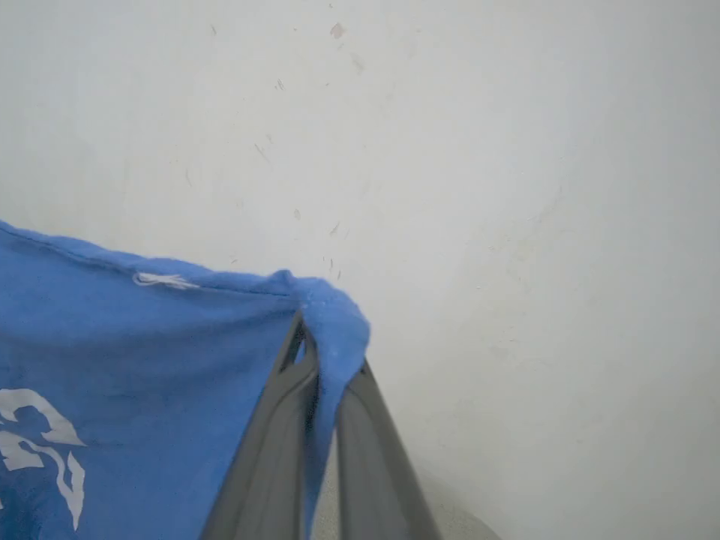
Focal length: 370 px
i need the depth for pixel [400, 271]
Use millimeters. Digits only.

550

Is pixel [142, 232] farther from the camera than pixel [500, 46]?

Yep.

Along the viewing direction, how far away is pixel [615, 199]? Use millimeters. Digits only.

448

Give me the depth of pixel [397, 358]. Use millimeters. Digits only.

611

